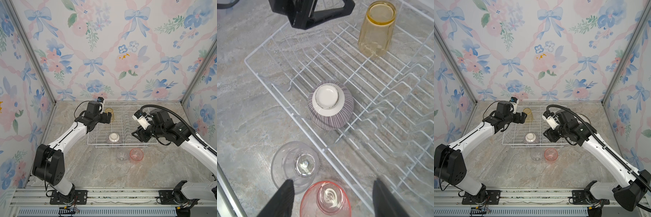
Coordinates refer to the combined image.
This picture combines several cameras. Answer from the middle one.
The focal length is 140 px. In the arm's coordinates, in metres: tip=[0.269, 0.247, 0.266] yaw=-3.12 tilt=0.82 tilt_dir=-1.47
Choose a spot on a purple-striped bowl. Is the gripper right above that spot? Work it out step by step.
Purple-striped bowl: pixel (330, 106)
Spot straight below the gripper: (338, 172)
Offset right in the picture ≈ -0.015 m
Offset up in the picture ≈ 0.111 m
Picture right, in the arm's axes = (cos(yaw), sin(yaw)) = (cos(-3.12), sin(-3.12)) = (-1.000, -0.022)
Picture up, in the arm's axes = (-sin(yaw), cos(yaw)) = (0.022, -1.000)
Move = offset right × picture right + offset up × picture up = -0.015 × (-1.000, -0.022) + 0.111 × (0.022, -1.000) = (0.017, -0.111) m
New position = tip + move = (0.269, 0.247) + (0.017, -0.111) = (0.286, 0.136) m
Length of the move = √(0.017² + (-0.111)²) = 0.112 m
Lined up (within 0.02 m)? 0.112 ≥ 0.02, so no
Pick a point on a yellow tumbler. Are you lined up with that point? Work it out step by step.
Yellow tumbler: pixel (377, 29)
Spot straight below the gripper: (338, 172)
Offset right in the picture ≈ 0.088 m
Offset up in the picture ≈ 0.261 m
Picture right, in the arm's axes = (cos(yaw), sin(yaw)) = (cos(-3.12), sin(-3.12)) = (-1.000, -0.022)
Picture up, in the arm's axes = (-sin(yaw), cos(yaw)) = (0.022, -1.000)
Move = offset right × picture right + offset up × picture up = 0.088 × (-1.000, -0.022) + 0.261 × (0.022, -1.000) = (-0.082, -0.263) m
New position = tip + move = (0.269, 0.247) + (-0.082, -0.263) = (0.187, -0.016) m
Length of the move = √((-0.082)² + (-0.263)²) = 0.275 m
Lined up (within 0.02 m)? 0.275 ≥ 0.02, so no
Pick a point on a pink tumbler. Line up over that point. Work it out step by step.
Pink tumbler: pixel (326, 206)
Spot straight below the gripper: (338, 172)
Offset right in the picture ≈ -0.031 m
Offset up in the picture ≈ -0.071 m
Picture right, in the arm's axes = (cos(yaw), sin(yaw)) = (cos(-3.12), sin(-3.12)) = (-1.000, -0.022)
Picture up, in the arm's axes = (-sin(yaw), cos(yaw)) = (0.022, -1.000)
Move = offset right × picture right + offset up × picture up = -0.031 × (-1.000, -0.022) + (-0.071) × (0.022, -1.000) = (0.029, 0.072) m
New position = tip + move = (0.269, 0.247) + (0.029, 0.072) = (0.298, 0.319) m
Length of the move = √(0.029² + 0.072²) = 0.078 m
Already lined up (within 0.02 m)? 0.078 ≥ 0.02, so no
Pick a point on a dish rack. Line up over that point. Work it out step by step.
Dish rack: pixel (405, 83)
Spot straight below the gripper: (338, 172)
Offset right in the picture ≈ 0.173 m
Offset up in the picture ≈ 0.190 m
Picture right, in the arm's axes = (cos(yaw), sin(yaw)) = (cos(-3.12), sin(-3.12)) = (-1.000, -0.022)
Picture up, in the arm's axes = (-sin(yaw), cos(yaw)) = (0.022, -1.000)
Move = offset right × picture right + offset up × picture up = 0.173 × (-1.000, -0.022) + 0.190 × (0.022, -1.000) = (-0.169, -0.194) m
New position = tip + move = (0.269, 0.247) + (-0.169, -0.194) = (0.100, 0.053) m
Length of the move = √((-0.169)² + (-0.194)²) = 0.257 m
Already lined up (within 0.02 m)? 0.257 ≥ 0.02, so no
